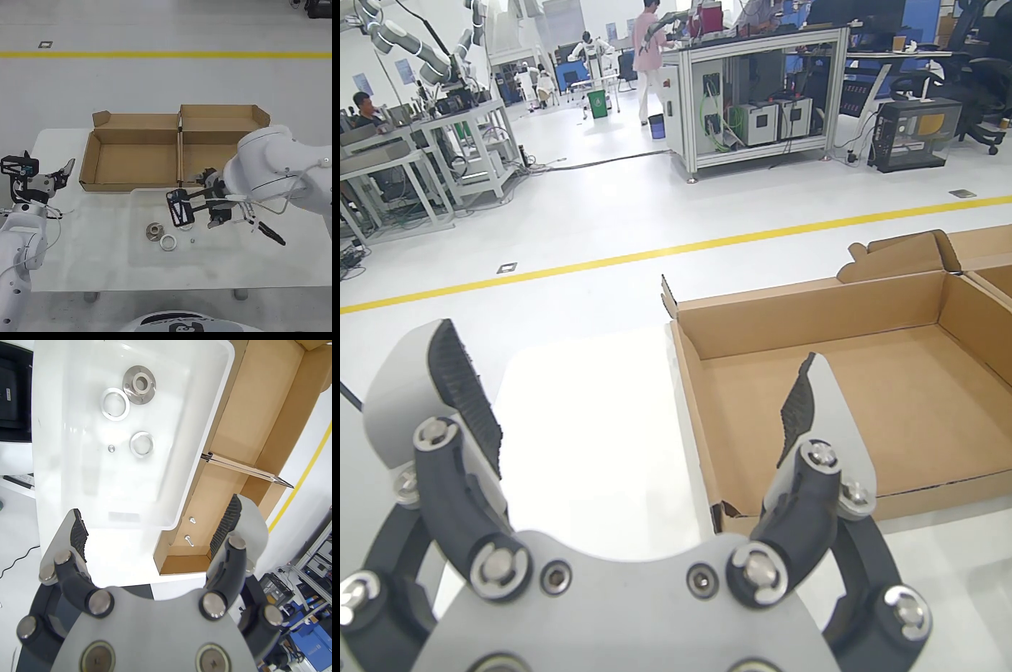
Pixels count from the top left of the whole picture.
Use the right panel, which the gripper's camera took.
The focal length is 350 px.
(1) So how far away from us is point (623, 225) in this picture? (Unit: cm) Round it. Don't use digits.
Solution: two hundred forty-four centimetres
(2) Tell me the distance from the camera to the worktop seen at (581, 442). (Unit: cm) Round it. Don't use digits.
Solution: thirty-five centimetres
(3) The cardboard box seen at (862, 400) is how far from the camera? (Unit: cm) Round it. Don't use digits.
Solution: thirty-six centimetres
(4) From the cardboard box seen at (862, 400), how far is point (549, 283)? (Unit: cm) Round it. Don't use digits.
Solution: one hundred eighty-seven centimetres
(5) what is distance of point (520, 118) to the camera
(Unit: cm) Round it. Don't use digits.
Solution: six hundred eight centimetres
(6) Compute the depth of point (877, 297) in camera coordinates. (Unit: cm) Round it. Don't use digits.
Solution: forty-two centimetres
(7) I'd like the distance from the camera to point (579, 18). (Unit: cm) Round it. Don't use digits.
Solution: five hundred thirty-six centimetres
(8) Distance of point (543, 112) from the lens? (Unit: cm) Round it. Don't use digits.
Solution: six hundred thirty-three centimetres
